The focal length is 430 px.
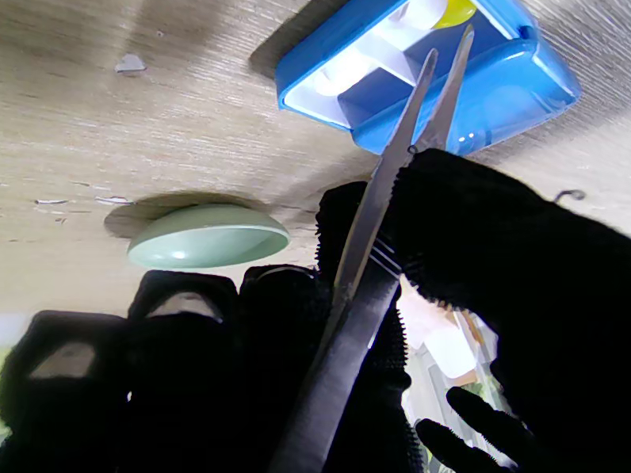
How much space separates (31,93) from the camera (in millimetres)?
128

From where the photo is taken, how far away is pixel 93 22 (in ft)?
0.35

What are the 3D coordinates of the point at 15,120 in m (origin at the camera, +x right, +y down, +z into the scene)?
(-0.102, -0.040, 0.138)

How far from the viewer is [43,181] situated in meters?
0.18

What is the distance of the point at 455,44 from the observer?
12.9 cm

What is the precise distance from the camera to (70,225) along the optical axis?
235mm

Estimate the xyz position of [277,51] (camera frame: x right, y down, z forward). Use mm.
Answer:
(-12, -56, 133)

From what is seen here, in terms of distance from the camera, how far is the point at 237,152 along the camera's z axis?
189mm

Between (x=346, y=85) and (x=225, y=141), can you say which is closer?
(x=346, y=85)

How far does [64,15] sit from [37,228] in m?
0.17

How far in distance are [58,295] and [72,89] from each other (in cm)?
34.9

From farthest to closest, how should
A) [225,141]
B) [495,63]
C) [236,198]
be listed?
[236,198], [225,141], [495,63]

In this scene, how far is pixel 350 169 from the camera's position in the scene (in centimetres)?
22.9

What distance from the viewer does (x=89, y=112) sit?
142 millimetres

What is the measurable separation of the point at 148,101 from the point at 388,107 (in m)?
0.08

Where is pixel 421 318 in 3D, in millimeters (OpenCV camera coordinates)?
(202, 159, 862)

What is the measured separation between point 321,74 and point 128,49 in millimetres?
56

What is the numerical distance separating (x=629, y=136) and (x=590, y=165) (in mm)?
35

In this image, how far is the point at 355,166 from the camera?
0.23 m

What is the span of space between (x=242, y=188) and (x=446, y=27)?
13.1 centimetres

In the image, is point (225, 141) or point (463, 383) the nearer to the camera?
point (225, 141)

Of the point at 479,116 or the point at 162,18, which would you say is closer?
the point at 162,18

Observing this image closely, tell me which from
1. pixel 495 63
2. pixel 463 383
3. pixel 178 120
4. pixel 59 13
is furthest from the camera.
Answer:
pixel 463 383
